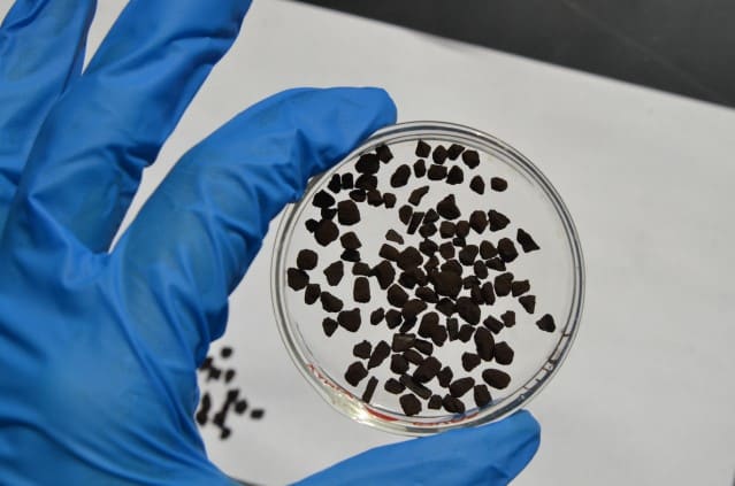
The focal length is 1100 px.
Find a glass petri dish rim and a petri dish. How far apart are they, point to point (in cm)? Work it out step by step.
Glass petri dish rim: pixel (376, 413), depth ≈ 23.9 cm
Petri dish: pixel (428, 271), depth ≈ 24.3 cm
Offset in the image plane ≈ 3.3 cm
Depth offset = 24.3 − 23.9 = 0.4 cm
Total distance = √(offset in the image plane² + depth offset²) = √(3.3² + 0.4²) = 3.3 cm
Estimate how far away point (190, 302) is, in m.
0.224
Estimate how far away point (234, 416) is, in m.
0.254
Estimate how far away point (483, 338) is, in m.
0.240
